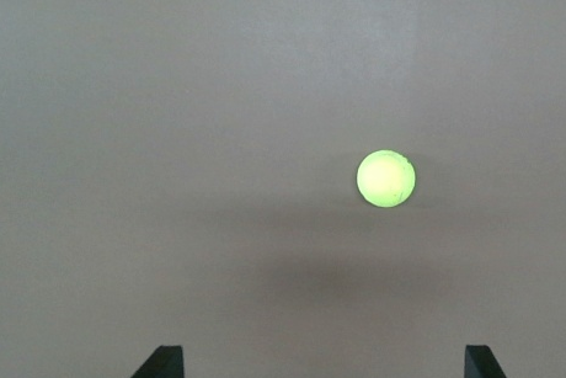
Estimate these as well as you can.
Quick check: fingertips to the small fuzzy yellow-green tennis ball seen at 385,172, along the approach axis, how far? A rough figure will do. 37cm.
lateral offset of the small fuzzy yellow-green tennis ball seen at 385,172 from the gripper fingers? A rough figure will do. Right 4cm.
